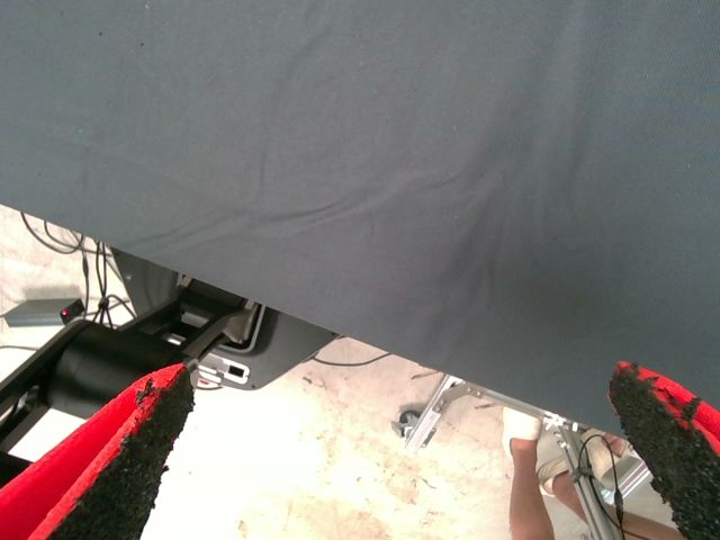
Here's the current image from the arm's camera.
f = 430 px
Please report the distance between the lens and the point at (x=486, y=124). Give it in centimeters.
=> The camera is 26 centimeters from the point at (x=486, y=124).
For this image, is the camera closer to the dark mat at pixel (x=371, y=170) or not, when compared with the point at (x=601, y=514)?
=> yes
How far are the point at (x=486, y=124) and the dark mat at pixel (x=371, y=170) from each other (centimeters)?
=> Looks like 8 centimeters.
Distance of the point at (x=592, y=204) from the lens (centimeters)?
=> It's 28 centimeters away.
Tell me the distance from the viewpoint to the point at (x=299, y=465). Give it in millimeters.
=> The depth is 1712 millimeters.
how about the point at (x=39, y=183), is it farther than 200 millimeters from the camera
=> yes
